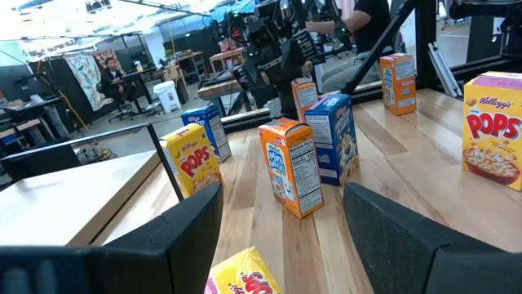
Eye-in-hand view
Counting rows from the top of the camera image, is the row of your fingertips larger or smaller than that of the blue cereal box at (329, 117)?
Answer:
Larger.
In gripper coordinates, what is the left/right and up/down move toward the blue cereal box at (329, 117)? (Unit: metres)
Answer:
0.079 m to the right, then 0.026 m down.
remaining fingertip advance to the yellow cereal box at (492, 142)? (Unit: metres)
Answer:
0.202 m.
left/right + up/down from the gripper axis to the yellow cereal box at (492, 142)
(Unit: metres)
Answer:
0.265 m to the right, then 0.044 m down.
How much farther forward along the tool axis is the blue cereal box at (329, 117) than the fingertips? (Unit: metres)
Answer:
0.254 m.
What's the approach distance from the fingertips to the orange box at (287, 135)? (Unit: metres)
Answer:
0.206 m.
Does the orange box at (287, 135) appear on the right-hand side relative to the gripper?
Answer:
Yes.
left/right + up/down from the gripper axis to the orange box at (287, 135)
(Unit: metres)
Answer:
0.019 m to the right, then 0.037 m down.
